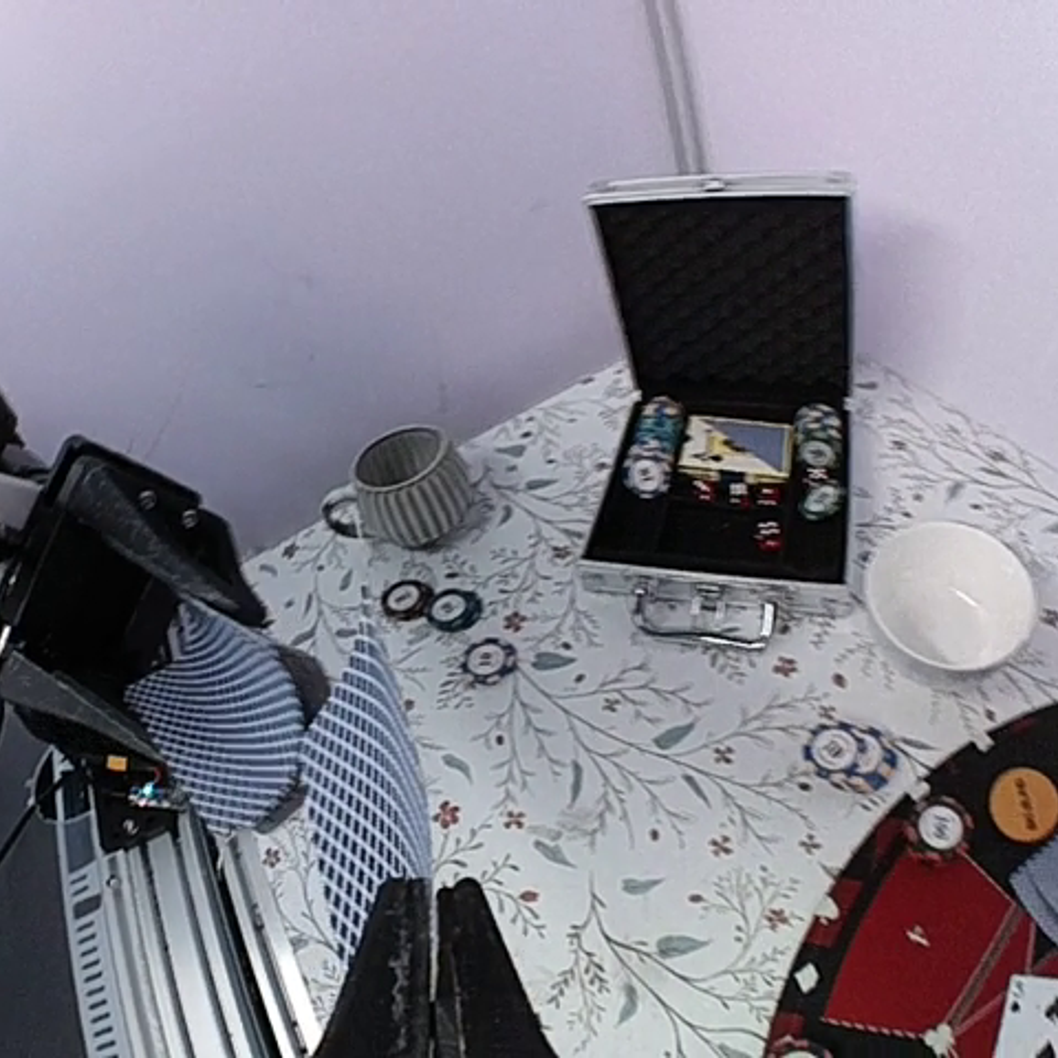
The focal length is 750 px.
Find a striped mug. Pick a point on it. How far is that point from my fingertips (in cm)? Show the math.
Where the fingertips would meet: pixel (432, 910), depth ~ 9.3 cm
Striped mug: pixel (406, 497), depth ~ 61.4 cm
Forward = object depth - fingertip depth = 61.4 - 9.3 = 52.1 cm
Right of the fingertips ~ -1.4 cm
Down from the fingertips ~ -7.5 cm
Total distance = sqrt(forward**2 + right**2 + down**2) = sqrt(52.1**2 + (-1.4)**2 + (-7.5)**2) = 52.7 cm
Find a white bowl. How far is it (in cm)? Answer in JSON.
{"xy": [951, 596], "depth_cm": 41.8}
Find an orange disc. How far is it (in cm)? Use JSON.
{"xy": [1023, 805], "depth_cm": 32.6}
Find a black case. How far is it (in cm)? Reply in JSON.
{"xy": [730, 265], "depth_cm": 52.7}
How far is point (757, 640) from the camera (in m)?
0.483
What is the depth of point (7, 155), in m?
0.509
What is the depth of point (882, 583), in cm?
42.1
